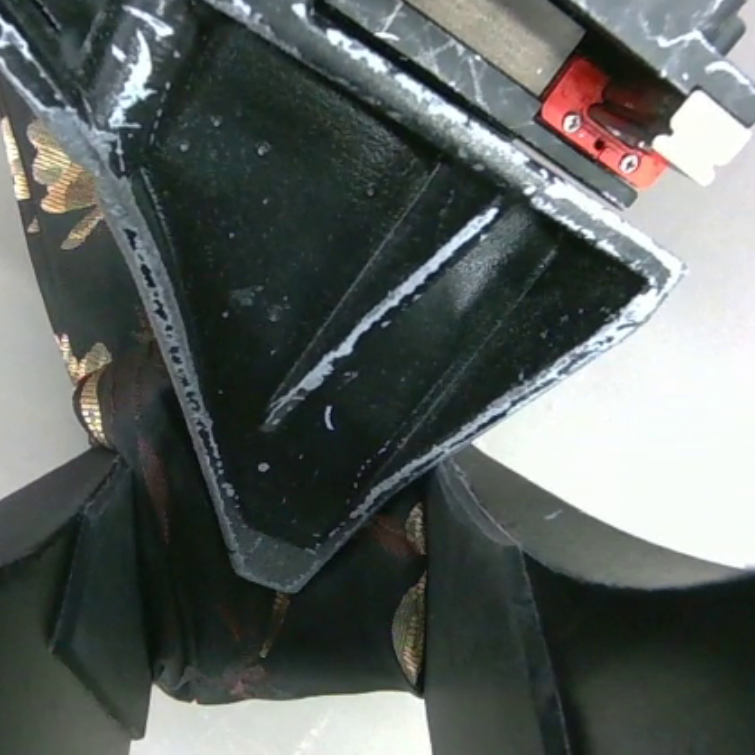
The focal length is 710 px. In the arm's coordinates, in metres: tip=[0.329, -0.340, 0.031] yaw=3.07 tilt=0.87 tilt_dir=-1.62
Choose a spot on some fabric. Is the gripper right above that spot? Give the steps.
Fabric: pixel (230, 638)
Where the gripper would land: (286, 413)
Offset right in the picture ≈ -0.007 m
Offset up in the picture ≈ -0.031 m
Picture right, in the arm's axes = (cos(yaw), sin(yaw)) = (cos(3.07), sin(3.07)) = (-0.997, 0.072)
Picture up, in the arm's axes = (-sin(yaw), cos(yaw)) = (-0.072, -0.997)
Move = offset right × picture right + offset up × picture up = -0.007 × (-0.997, 0.072) + (-0.031) × (-0.072, -0.997) = (0.009, 0.030) m
New position = tip + move = (0.329, -0.340) + (0.009, 0.030) = (0.338, -0.310) m
Length of the move = √(0.009² + 0.030²) = 0.031 m
Lined up (within 0.02 m)? 0.031 ≥ 0.02, so no
